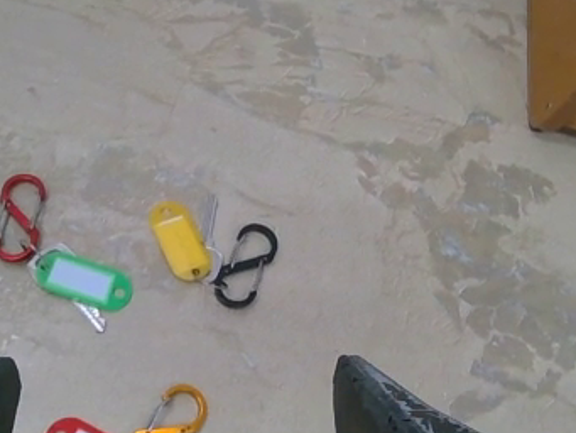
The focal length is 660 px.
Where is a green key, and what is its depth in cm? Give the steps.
Pixel: (70, 276)
Edge pixels: (35, 265), (130, 296)
Span in pixels = √((130 - 35)² + (296 - 265)²) = 100 px
True span ≈ 5.0 cm
Depth = focal length · true span / span in pixels = 660 · 5.0 / 100 = 33.0 cm
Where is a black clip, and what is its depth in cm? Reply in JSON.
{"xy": [257, 263], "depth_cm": 34.9}
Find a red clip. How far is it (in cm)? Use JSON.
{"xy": [9, 212], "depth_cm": 34.1}
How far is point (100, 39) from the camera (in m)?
0.402
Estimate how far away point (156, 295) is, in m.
0.336
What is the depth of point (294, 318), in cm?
34.3
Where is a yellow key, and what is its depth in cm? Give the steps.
Pixel: (178, 234)
Edge pixels: (163, 250), (199, 231)
Span in pixels = √((199 - 163)² + (250 - 231)²) = 41 px
True span ≈ 2.2 cm
Depth = focal length · true span / span in pixels = 660 · 2.2 / 41 = 35.4 cm
